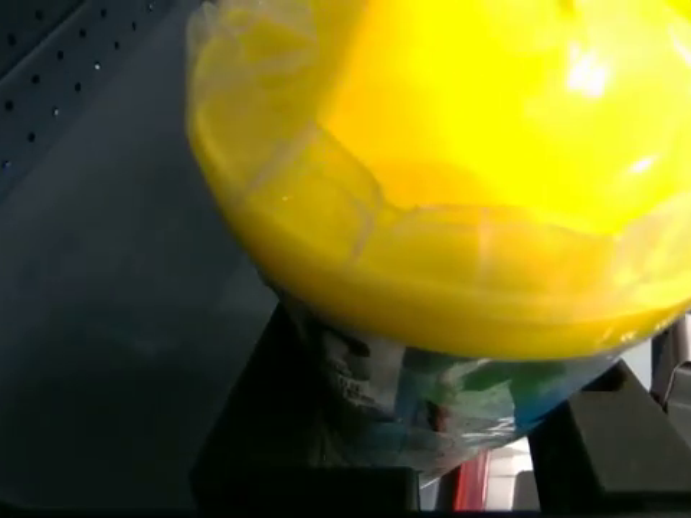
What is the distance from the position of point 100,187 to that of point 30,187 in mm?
41

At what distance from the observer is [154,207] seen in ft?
1.010

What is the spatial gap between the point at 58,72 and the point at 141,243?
14.2 cm

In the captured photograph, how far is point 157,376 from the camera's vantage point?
0.815 feet

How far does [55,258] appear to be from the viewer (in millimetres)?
286

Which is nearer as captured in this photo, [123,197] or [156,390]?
[156,390]

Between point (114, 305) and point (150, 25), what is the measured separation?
10.49 inches

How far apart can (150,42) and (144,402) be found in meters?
0.303

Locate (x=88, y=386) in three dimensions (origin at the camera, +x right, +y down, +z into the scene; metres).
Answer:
(-0.127, 0.064, 0.245)

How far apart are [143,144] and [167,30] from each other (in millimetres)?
136

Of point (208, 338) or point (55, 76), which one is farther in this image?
point (55, 76)

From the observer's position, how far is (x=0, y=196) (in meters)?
0.307

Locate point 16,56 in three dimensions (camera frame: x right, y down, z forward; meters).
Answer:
(-0.196, -0.121, 0.305)

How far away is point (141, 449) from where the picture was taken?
0.230 metres

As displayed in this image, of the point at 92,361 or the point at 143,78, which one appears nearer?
the point at 92,361

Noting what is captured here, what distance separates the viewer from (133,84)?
374mm

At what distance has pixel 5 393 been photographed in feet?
0.798

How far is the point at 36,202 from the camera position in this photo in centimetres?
31.0

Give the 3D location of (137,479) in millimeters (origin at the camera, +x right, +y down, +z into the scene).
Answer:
(-94, 102, 224)

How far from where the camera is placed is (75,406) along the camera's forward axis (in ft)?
0.788

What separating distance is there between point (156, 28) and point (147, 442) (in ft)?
1.128

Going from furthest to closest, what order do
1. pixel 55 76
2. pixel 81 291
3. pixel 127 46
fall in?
pixel 127 46 → pixel 55 76 → pixel 81 291

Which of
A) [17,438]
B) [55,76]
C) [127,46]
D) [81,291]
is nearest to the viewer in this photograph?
[17,438]
